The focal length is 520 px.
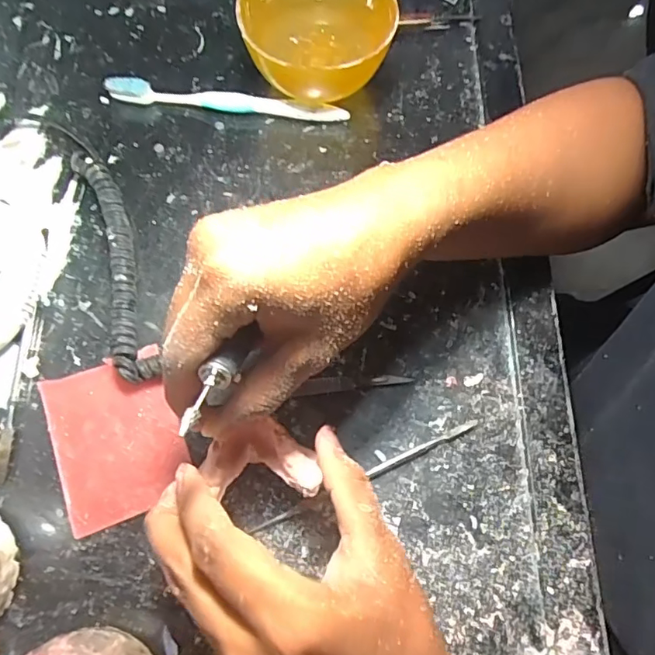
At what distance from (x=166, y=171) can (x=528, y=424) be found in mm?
315

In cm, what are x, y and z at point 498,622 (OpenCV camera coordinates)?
(9.8, 16.8, 29.5)

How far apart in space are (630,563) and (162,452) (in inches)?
11.15

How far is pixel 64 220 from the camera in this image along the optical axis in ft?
1.232

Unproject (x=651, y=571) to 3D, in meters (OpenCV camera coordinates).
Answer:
(0.175, 0.132, 0.279)

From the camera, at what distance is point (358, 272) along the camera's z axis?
0.748 feet

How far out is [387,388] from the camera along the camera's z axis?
338mm

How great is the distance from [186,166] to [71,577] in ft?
0.935

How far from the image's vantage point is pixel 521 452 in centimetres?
32.8

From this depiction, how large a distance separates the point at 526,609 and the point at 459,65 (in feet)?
1.310

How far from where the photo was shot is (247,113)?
40.2cm

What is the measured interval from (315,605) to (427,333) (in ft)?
0.656

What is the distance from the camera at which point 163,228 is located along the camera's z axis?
14.74 inches

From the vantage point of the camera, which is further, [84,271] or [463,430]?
[84,271]

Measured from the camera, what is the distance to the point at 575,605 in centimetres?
30.0

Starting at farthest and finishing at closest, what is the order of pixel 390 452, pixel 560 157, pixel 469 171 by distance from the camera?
pixel 390 452 → pixel 560 157 → pixel 469 171

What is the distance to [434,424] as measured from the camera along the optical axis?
0.331 meters

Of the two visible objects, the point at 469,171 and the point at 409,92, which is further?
the point at 409,92

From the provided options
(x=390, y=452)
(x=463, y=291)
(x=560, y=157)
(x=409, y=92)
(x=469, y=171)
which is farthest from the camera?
(x=409, y=92)

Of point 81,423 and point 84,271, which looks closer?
point 81,423

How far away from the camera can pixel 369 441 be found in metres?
0.328

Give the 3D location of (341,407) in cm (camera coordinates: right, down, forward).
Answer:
(0.9, 5.1, 33.3)

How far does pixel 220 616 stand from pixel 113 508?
13.5 cm
